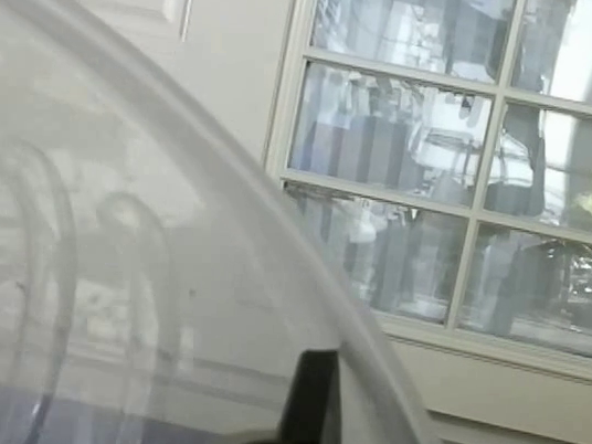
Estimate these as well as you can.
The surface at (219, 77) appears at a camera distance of 128.3 centimetres.
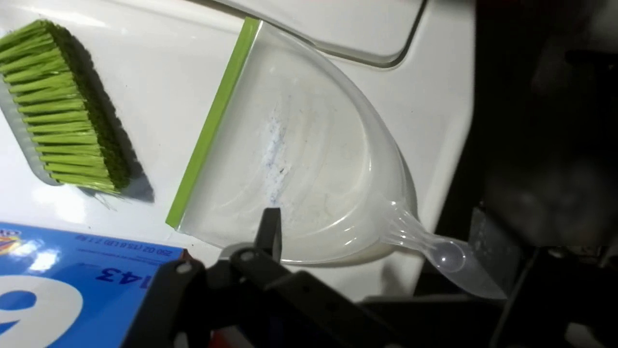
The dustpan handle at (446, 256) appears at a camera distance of 28.3 centimetres.
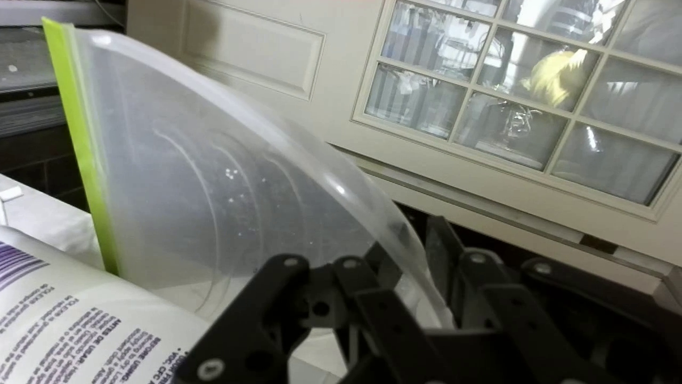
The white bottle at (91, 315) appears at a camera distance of 15.4 centimetres.
